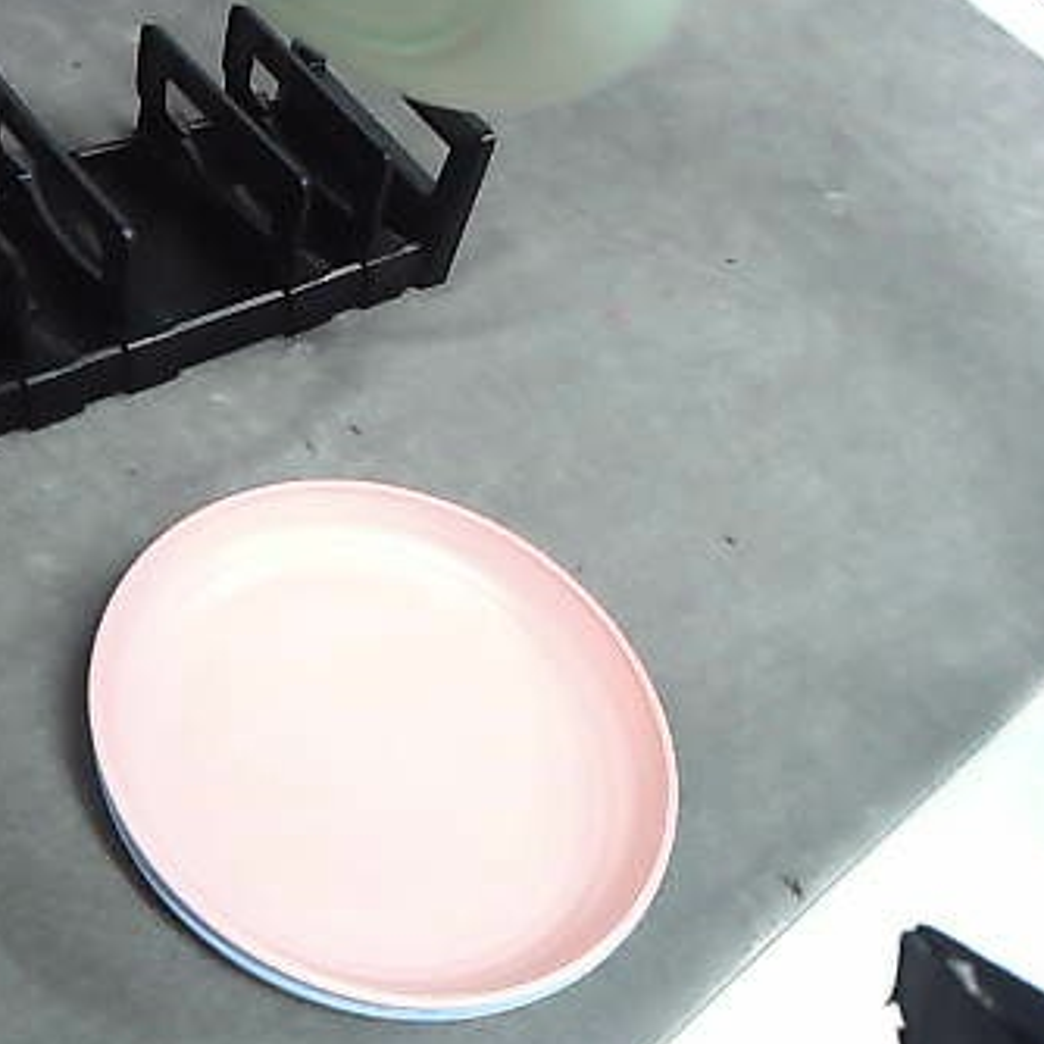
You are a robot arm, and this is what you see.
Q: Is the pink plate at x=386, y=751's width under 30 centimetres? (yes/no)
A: Yes.
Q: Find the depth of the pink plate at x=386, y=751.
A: 0.486 metres.
